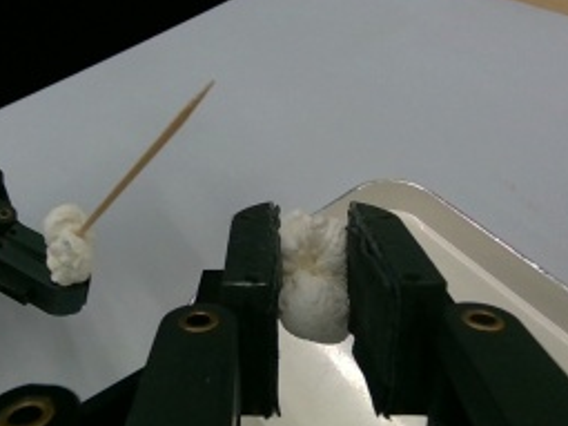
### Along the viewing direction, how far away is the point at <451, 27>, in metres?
0.401

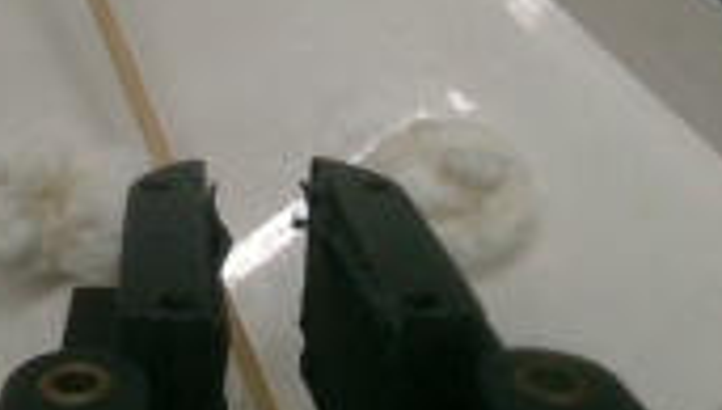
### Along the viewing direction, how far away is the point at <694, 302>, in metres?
0.154

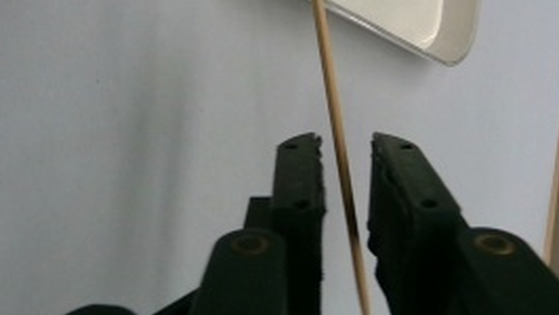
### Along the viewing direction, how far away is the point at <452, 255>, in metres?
0.071

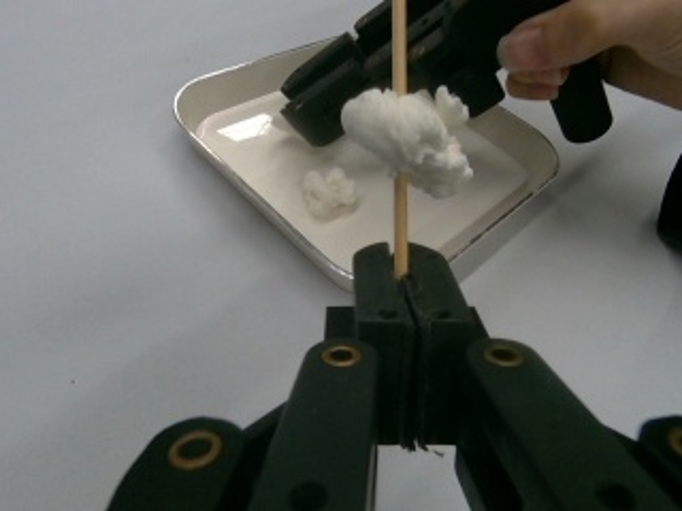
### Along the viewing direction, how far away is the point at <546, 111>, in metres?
0.295

